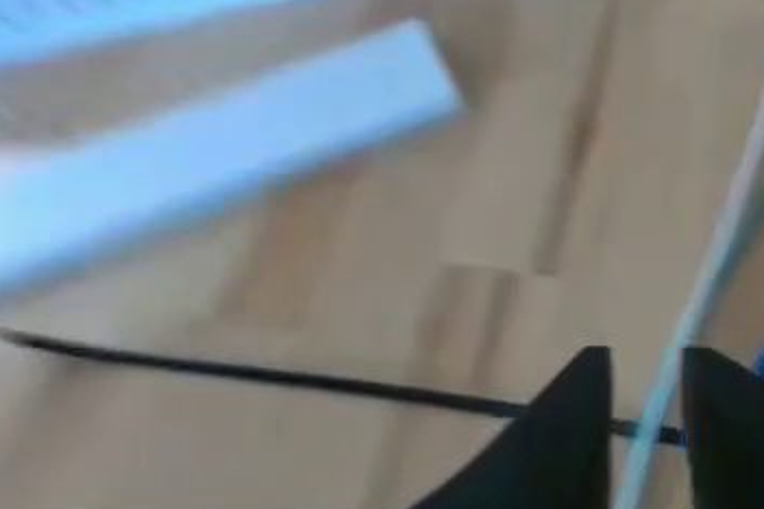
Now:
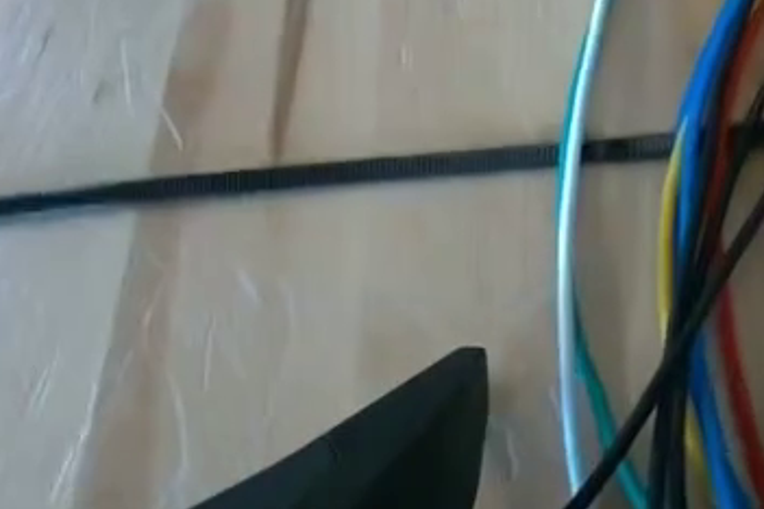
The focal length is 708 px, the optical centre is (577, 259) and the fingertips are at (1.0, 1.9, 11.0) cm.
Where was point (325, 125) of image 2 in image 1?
[512, 377]
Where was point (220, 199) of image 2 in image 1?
[444, 410]
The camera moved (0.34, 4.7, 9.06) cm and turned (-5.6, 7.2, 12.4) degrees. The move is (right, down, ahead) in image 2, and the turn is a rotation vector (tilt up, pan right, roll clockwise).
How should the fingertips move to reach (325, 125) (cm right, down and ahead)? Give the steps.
Same point in image 1: (512, 377)
Lens distortion: small
Without the rotation = (512, 377) rotated by (5.6, -7.2, -12.4) degrees = (443, 330)
Disparity in y = 330 - 125 = 205 px
Pixels from centre = 330 - 259 = 71 px
Depth = (focal length × move down - pixels from centre × move ahead) / disparity = (708 × 4.7 - 71 × 9.06) / 205 = (3327.6 - 643.26) / 205 = 2684.34 / 205 = 13.1 cm
Right of the camera = (x - centre x) × depth / focal length = (325 - 577) × 13.1 / 708 = -4.7 cm
Down from the camera = (y - centre y) × depth / focal length = (125 - 259) × 13.1 / 708 = -2.5 cm
Offset = (right, down, depth) - fingertips = (-4.7, -2.5, 13.1) - (1.0, 1.9, 11.0) = (-5.7, -4.4, 2.1) cm
Is that point where the fingertips would close? no
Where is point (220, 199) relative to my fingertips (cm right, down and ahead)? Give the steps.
Same point in image 1: (444, 410)
Lens distortion: small
Without the rotation = (444, 410) rotated by (5.6, -7.2, -12.4) degrees = (382, 377)
Disparity in y = 377 - 199 = 178 px
Pixels from centre = 377 - 259 = 118 px
Depth = (focal length × move down - pixels from centre × move ahead) / disparity = (708 × 4.7 - 118 × 9.06) / 178 = (3327.6 - 1069.08) / 178 = 2258.52 / 178 = 12.7 cm
Right of the camera = (x - centre x) × depth / focal length = (220 - 577) × 12.7 / 708 = -6.4 cm
Down from the camera = (y - centre y) × depth / focal length = (199 - 259) × 12.7 / 708 = -1.1 cm
Offset = (right, down, depth) - fingertips = (-6.4, -1.1, 12.7) - (1.0, 1.9, 11.0) = (-7.4, -3.0, 1.7) cm
Is that point where the fingertips would close? no
